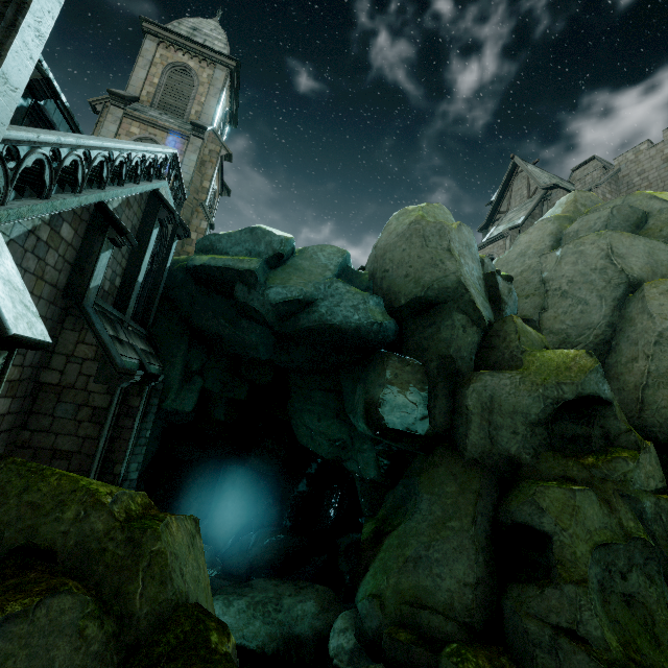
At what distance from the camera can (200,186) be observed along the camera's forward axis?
19703 mm

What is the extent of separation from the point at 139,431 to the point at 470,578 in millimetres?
12770

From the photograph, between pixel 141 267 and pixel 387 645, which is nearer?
pixel 387 645

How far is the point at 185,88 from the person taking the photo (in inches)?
804

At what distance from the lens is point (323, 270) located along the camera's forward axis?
1338cm

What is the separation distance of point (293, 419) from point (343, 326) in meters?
7.22

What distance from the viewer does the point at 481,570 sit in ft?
29.0

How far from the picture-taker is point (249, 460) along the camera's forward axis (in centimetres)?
2305

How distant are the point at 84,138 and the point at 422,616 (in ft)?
44.5

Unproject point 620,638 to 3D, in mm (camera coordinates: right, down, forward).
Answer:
(6078, 6455, 7086)

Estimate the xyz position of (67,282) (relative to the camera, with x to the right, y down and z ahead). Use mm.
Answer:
(-6007, -1164, 7523)

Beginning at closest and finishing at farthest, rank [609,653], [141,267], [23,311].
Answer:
1. [23,311]
2. [609,653]
3. [141,267]

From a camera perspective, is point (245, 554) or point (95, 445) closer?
point (95, 445)

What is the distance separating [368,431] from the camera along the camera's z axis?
12.6 meters

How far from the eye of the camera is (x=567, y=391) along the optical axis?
9.92m

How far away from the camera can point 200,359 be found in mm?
15578

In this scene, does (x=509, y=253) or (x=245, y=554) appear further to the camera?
(x=245, y=554)

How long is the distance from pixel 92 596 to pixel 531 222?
3361 centimetres

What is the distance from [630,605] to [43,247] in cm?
1471

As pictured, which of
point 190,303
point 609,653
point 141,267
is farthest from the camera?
point 190,303

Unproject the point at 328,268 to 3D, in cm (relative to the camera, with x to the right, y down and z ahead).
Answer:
(-23, -263, 1345)

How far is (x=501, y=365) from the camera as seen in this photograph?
38.3 feet

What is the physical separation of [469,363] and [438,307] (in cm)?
223
